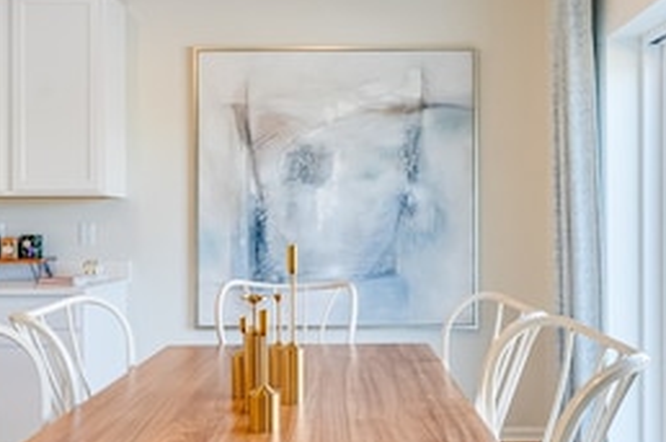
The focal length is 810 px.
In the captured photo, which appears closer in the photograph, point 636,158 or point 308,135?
point 636,158

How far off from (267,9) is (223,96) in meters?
0.51

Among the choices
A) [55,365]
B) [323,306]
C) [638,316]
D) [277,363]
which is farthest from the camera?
[323,306]

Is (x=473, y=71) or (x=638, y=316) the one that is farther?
(x=473, y=71)

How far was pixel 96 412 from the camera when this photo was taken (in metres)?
1.53

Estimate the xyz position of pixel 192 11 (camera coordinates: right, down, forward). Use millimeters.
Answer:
(-734, -1079, 4352)

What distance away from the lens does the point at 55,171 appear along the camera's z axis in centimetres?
399

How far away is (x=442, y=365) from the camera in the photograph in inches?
80.5

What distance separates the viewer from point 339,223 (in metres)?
4.21

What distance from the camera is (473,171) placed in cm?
422

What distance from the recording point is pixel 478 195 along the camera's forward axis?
424 centimetres

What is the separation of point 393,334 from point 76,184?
5.75ft

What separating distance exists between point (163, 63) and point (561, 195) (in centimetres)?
217

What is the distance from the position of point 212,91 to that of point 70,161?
2.65ft

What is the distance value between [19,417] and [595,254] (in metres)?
2.62

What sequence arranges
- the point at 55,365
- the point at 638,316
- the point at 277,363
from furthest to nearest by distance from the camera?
the point at 638,316
the point at 55,365
the point at 277,363

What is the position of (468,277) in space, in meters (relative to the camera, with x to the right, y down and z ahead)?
(0.70, 0.30, 4.18)

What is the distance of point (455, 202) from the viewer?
13.8 feet

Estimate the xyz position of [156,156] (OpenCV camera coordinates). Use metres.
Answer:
(-0.93, -0.33, 4.31)

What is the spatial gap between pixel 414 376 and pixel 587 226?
5.50ft

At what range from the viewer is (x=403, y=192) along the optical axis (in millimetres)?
4211

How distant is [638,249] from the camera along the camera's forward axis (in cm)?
345

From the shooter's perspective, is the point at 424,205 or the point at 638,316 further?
the point at 424,205
